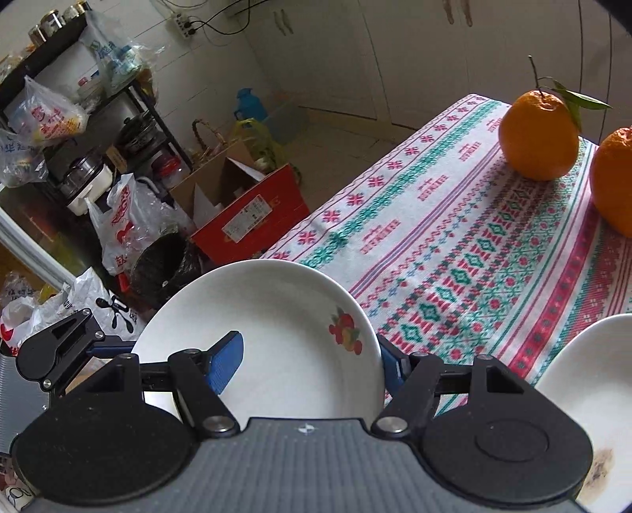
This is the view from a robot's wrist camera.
The depth at point <306, 44> is 105.1 cm.
The direct distance between point <198, 392> and point <211, 66> works out to 170.8 cm.
The actual distance between point <306, 44> and point <292, 147> is close to 56.6 cm.
From the lens, point <211, 66> is about 124.7 cm away.
